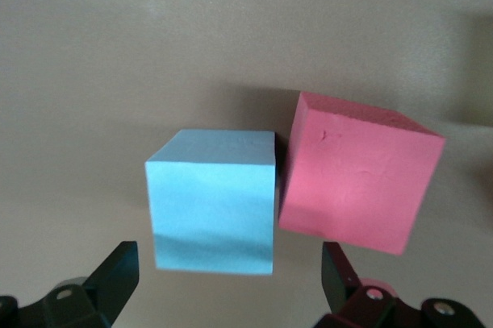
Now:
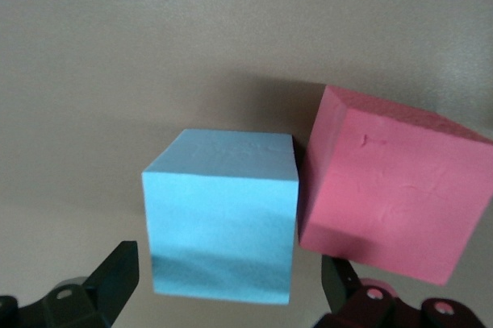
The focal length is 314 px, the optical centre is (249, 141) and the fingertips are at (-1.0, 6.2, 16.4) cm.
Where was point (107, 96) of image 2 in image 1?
[113, 102]
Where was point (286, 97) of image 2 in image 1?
[268, 99]
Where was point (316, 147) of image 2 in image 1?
[292, 142]
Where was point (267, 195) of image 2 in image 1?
[250, 179]
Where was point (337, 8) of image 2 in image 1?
[309, 22]
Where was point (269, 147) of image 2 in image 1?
[253, 141]
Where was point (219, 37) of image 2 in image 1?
[209, 49]
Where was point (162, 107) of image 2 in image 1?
[161, 110]
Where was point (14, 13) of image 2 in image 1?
[32, 32]
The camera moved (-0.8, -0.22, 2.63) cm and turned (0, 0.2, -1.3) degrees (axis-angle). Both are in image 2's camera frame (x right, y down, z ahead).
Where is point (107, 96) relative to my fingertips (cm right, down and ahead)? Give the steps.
Same point in image 1: (113, 102)
Lens distortion: small
With the camera's turn undone = (113, 102) rotated by (0, -0.2, 1.3) degrees = (113, 99)
Disparity in x = 113 − 107 = 6 px, too small to triangulate
Depth ≈ 17.2 cm
Right of the camera = (x − centre x) × depth / focal length = (107 − 249) × 17.2 / 314 = -7.8 cm
Down from the camera = (y − centre y) × depth / focal length = (96 − 141) × 17.2 / 314 = -2.5 cm
Offset = (right, down, depth) − fingertips = (-7.8, -2.5, 17.2) − (-1.0, 6.2, 16.4) = (-6.8, -8.7, 0.8) cm
Would the fingertips close on that exact spot? no
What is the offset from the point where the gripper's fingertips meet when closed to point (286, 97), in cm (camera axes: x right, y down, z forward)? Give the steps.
Same point in image 1: (268, 99)
Lens distortion: small
With the camera's turn undone = (268, 99) rotated by (0, -0.2, 1.3) degrees = (268, 99)
Disparity in x = 268 − 286 = -18 px
Pixels from centre = 268 − 249 = 19 px
Depth = (focal length × move right − pixels from centre × move ahead) / disparity = (314 × (-0.8) − 19 × 2.63) / (-18) = (-251.2 − 49.97) / (-18) = -301.17 / (-18) = 16.7 cm
Right of the camera = (x − centre x) × depth / focal length = (286 − 249) × 16.7 / 314 = 2.0 cm
Down from the camera = (y − centre y) × depth / focal length = (97 − 141) × 16.7 / 314 = -2.3 cm
Offset = (right, down, depth) − fingertips = (2.0, -2.3, 16.7) − (-1.0, 6.2, 16.4) = (3.0, -8.5, 0.3) cm
Would the fingertips close on that exact spot? no
